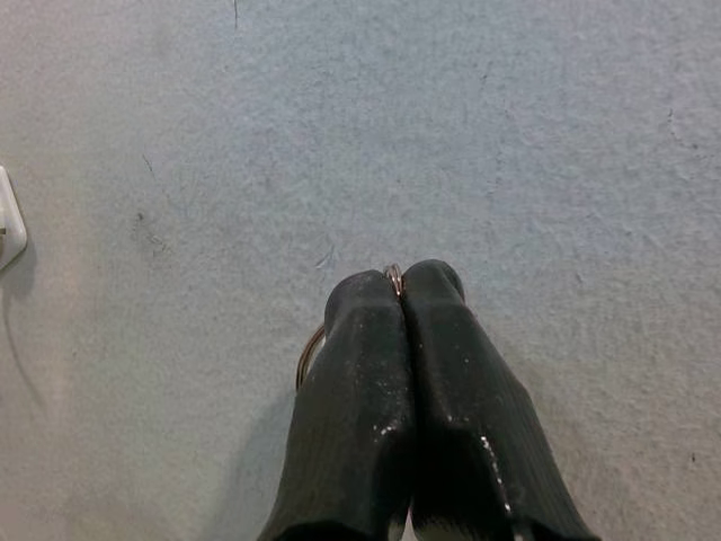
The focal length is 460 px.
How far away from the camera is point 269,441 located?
5.86 inches

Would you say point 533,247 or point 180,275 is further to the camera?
point 180,275

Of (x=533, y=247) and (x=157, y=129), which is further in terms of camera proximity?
(x=157, y=129)

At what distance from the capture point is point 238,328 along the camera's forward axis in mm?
151

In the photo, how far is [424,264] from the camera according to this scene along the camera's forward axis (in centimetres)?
11.2

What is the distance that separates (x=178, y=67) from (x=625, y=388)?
0.160m

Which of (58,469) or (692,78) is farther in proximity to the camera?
(58,469)

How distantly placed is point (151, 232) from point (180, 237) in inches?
0.63

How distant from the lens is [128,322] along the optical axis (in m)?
0.180

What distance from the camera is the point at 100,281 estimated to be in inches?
7.34

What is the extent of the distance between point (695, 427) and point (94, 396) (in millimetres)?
211

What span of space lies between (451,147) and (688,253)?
5.5 cm

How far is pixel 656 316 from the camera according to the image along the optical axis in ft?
0.309

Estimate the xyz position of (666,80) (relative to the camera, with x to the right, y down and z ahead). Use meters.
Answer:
(0.060, -0.035, 0.090)

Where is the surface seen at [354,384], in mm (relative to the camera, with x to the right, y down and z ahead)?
(-1, 17, 62)

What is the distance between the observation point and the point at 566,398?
104 mm

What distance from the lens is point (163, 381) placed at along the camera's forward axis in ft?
0.567
